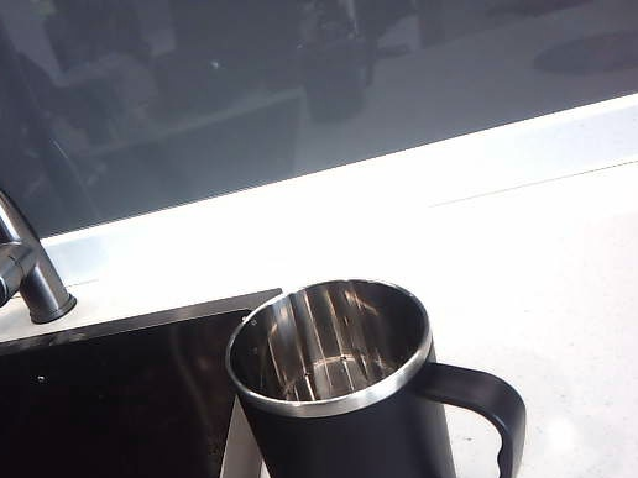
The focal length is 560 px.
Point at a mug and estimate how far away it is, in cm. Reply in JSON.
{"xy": [351, 426], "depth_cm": 20.0}
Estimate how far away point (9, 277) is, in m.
0.51
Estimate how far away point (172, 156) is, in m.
0.57
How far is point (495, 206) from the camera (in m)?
0.51
